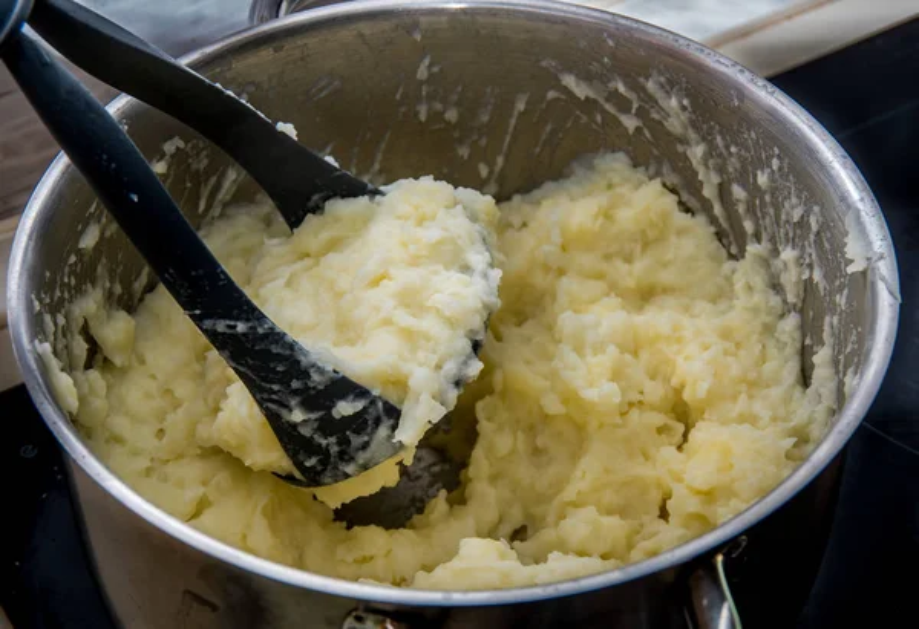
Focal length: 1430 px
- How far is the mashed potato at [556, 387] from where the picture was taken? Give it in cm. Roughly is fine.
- 38 centimeters.
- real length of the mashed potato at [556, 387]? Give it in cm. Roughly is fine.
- 19 centimeters.
